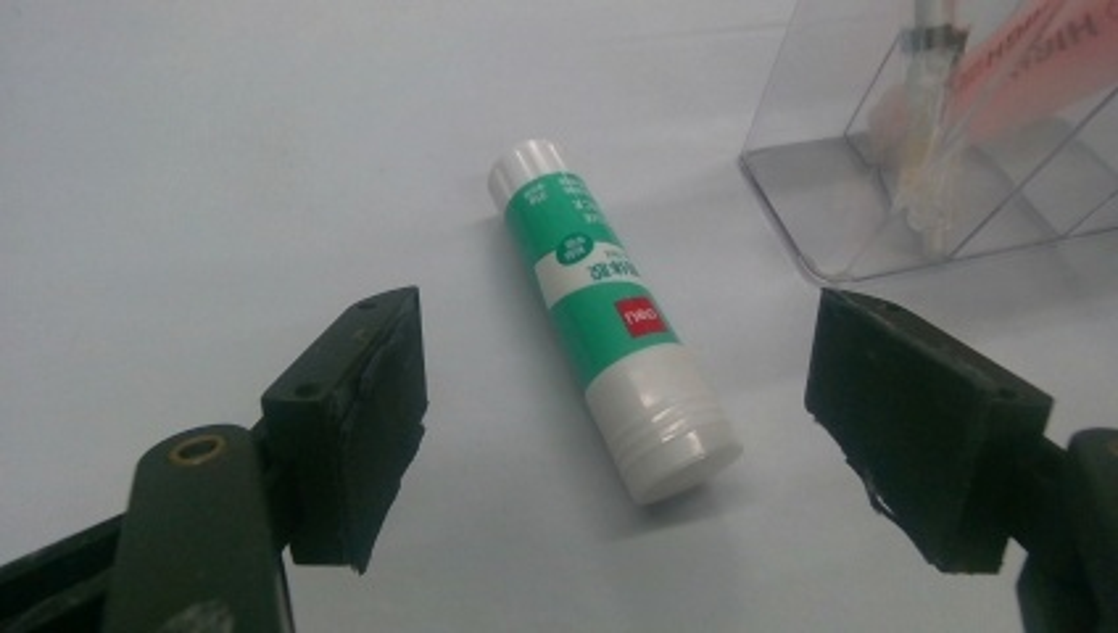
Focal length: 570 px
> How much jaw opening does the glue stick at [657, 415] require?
0.9 inches.
